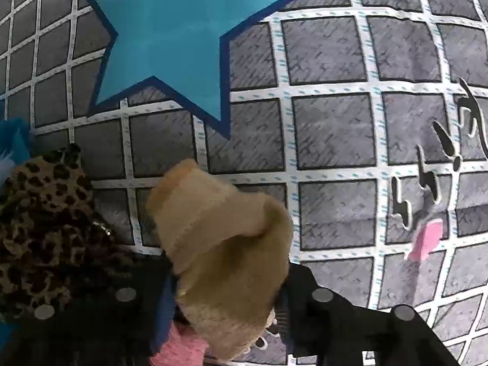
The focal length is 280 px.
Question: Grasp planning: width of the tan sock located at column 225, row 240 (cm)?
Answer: Approximately 4.3 cm.

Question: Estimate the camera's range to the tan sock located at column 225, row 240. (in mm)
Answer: The tan sock located at column 225, row 240 sits about 92 mm away.

